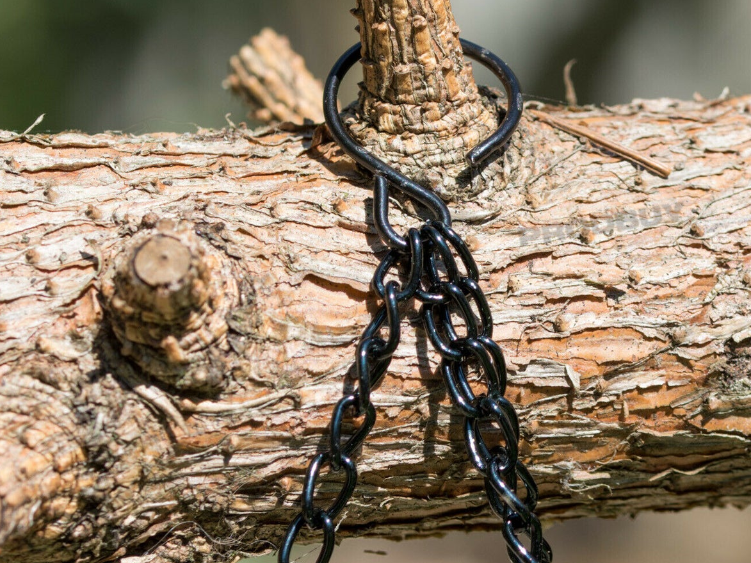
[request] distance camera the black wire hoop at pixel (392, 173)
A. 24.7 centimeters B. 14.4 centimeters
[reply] A. 24.7 centimeters
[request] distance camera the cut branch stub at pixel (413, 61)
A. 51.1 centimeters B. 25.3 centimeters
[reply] B. 25.3 centimeters
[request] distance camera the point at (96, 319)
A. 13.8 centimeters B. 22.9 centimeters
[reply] B. 22.9 centimeters
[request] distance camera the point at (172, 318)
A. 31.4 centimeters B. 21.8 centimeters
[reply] B. 21.8 centimeters
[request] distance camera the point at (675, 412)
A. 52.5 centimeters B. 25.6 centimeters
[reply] B. 25.6 centimeters
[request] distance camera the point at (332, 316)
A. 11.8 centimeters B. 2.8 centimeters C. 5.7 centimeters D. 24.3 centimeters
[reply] D. 24.3 centimeters
